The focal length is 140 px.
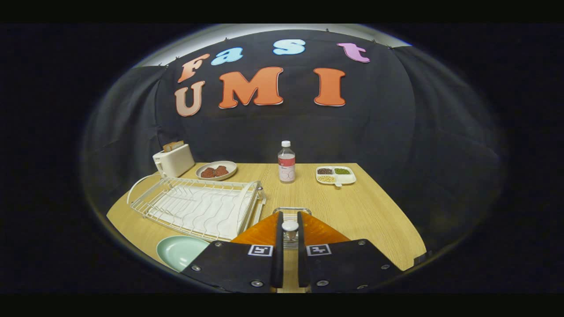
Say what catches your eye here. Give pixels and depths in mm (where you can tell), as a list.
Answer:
- wooden table (352,207): 382 mm
- white wire dish rack (198,206)
- small wire basket (291,210)
- white toaster (174,160): 531 mm
- pale green plate (178,251)
- clear bottle (287,162)

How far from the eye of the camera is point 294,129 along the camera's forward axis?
2.454ft

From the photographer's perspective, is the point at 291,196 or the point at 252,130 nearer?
the point at 291,196

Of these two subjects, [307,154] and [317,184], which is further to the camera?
[307,154]

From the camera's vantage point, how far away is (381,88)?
562mm

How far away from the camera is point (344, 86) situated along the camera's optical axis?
23.74 inches

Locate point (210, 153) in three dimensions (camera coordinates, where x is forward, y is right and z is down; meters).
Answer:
(0.872, -0.508, -0.083)

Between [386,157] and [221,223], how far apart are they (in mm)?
928

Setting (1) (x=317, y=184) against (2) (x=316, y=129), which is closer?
(1) (x=317, y=184)

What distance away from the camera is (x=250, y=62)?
574 millimetres

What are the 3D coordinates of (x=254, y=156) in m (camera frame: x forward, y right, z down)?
(0.849, -0.194, -0.053)

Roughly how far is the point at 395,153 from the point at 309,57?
0.81 meters

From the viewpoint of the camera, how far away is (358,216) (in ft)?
1.11

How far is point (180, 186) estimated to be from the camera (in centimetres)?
47.1

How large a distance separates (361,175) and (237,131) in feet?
2.30

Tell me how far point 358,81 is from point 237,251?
2.820 ft

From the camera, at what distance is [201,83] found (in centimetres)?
64.5

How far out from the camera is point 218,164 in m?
0.70
